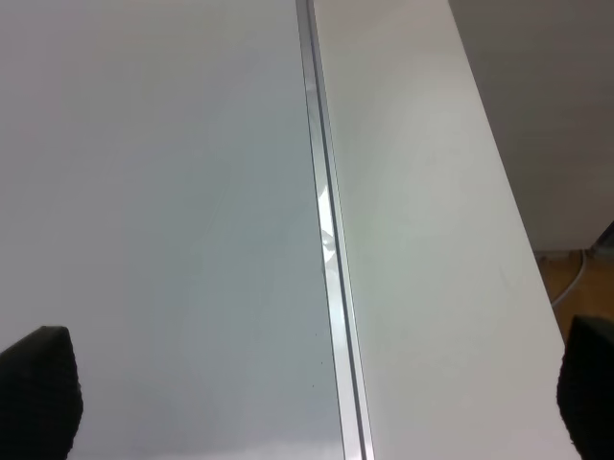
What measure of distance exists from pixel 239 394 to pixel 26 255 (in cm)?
17.5

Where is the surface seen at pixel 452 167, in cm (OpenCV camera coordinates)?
(12.2, -5.4, 49.7)

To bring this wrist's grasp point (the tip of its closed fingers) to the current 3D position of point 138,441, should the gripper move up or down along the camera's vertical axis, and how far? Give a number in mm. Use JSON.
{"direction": "down", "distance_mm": 88}

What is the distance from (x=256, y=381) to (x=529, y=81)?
0.796m

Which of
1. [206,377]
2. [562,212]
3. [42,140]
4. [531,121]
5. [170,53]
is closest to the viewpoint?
[206,377]

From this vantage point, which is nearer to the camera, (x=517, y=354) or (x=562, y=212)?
(x=517, y=354)

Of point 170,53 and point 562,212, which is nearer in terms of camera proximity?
point 170,53

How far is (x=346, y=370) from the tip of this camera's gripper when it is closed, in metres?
0.260

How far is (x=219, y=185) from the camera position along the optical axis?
456mm

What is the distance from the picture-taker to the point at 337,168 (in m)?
0.481

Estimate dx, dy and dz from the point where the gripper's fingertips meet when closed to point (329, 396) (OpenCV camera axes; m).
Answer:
(0.010, 0.072, 0.239)

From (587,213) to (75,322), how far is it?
116.5cm

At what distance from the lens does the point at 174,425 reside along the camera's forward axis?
1.109 feet

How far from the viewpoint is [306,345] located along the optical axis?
14.93 inches

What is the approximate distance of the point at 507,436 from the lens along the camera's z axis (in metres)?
0.356

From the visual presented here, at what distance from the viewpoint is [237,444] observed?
336 millimetres

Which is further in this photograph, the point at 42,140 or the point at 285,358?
the point at 42,140

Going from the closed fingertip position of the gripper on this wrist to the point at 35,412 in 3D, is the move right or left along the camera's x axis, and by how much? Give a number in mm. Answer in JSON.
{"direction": "left", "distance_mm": 49}

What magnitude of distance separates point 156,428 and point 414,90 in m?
0.380

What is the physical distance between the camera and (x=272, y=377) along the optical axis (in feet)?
1.192

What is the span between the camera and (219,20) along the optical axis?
1.944ft

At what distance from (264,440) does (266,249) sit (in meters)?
0.136

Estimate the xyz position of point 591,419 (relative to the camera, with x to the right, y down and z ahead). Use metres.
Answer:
(0.053, 0.036, 0.111)

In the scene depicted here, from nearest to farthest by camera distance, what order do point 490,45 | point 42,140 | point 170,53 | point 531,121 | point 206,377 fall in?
point 206,377 < point 42,140 < point 170,53 < point 490,45 < point 531,121

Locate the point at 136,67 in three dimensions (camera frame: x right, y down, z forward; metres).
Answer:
(-0.156, -0.148, 0.533)

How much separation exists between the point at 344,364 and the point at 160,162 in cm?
21.7

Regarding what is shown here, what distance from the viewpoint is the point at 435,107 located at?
544 millimetres
